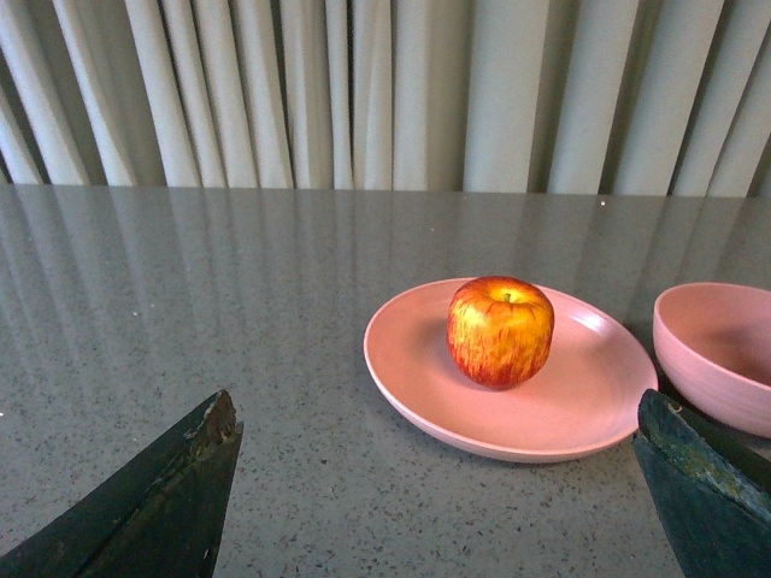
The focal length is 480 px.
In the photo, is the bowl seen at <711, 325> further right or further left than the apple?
right
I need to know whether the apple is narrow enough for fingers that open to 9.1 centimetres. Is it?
yes
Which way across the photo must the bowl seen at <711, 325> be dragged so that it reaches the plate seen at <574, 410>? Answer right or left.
left
